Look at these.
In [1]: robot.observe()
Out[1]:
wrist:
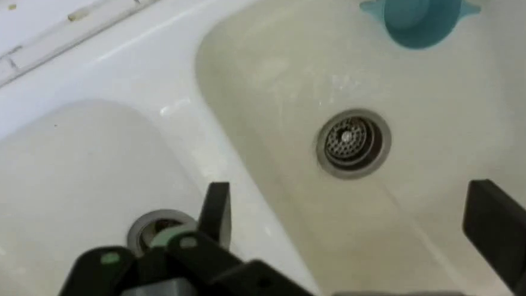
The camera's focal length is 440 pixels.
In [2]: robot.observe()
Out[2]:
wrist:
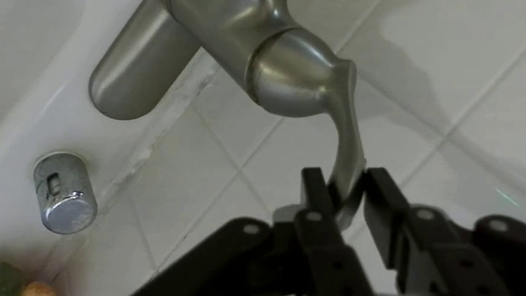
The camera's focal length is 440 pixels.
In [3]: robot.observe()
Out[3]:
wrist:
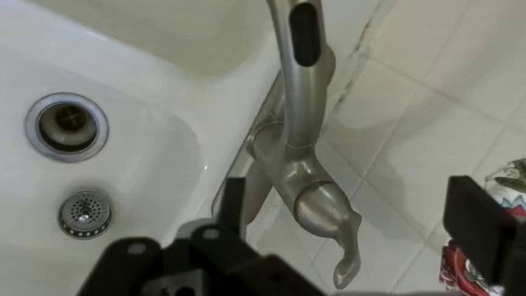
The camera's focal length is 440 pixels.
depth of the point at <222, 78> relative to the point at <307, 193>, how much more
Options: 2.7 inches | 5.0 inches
5.0 inches
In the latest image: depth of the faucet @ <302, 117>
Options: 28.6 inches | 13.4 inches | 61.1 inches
13.4 inches
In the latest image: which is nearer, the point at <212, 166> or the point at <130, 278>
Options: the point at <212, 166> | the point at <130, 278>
the point at <130, 278>
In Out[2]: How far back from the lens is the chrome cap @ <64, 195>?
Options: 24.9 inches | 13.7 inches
13.7 inches
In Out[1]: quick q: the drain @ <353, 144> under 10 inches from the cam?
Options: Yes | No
No
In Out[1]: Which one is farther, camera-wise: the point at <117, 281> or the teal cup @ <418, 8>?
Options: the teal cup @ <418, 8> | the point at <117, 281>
the teal cup @ <418, 8>
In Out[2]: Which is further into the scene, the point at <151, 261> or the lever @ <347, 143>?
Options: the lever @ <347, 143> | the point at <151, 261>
the point at <151, 261>
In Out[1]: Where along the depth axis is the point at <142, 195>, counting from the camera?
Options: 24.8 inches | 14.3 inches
24.8 inches
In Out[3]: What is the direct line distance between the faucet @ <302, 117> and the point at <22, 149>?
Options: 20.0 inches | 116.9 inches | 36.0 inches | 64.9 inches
20.0 inches
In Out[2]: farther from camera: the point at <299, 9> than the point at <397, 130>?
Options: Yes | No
Yes
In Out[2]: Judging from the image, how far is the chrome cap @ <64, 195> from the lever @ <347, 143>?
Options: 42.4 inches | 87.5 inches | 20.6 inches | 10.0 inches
10.0 inches
